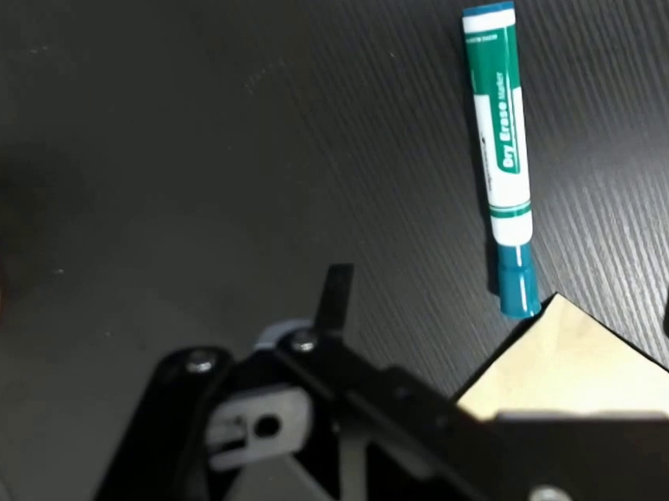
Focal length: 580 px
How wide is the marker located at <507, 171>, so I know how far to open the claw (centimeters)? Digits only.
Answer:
2
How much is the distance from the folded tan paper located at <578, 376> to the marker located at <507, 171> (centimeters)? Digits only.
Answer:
12
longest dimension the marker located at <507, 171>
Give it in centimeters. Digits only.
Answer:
14
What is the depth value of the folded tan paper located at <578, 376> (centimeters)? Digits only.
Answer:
28
